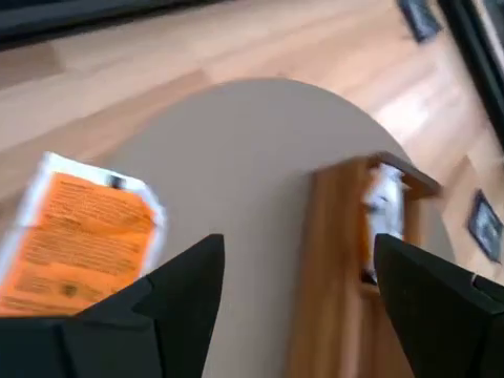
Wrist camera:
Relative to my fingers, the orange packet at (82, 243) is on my left.
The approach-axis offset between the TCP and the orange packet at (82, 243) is 4.0 cm.
